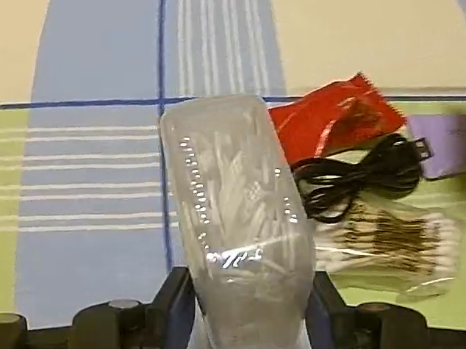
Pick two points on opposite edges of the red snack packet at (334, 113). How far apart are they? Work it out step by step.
Physical span: about 3.5 cm
Endpoints: (324, 87), (348, 148)
Span in pixels = sqrt((348 - 324)^2 + (148 - 87)^2) = 66 px
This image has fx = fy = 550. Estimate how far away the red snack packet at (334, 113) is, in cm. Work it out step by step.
Depth = focal length * physical span / span in pixels = 550 * 3.5 / 66 = 29.2 cm
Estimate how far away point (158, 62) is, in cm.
31.6
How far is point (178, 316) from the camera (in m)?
0.117
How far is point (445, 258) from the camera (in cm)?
24.5
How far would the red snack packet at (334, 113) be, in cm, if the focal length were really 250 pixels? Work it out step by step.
Depth = focal length * physical span / span in pixels = 250 * 3.5 / 66 = 13.3 cm
